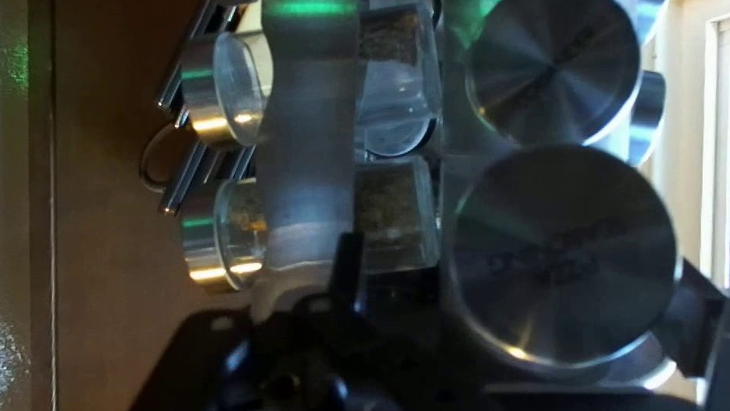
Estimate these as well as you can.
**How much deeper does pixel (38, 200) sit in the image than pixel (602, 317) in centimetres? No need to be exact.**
It's 45 cm farther away.

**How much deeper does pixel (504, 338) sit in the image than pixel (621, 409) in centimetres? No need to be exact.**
It's 3 cm farther away.

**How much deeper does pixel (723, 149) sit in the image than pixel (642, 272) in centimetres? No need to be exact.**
It's 43 cm farther away.

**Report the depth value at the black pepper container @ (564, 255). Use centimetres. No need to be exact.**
I'd estimate 12 cm.

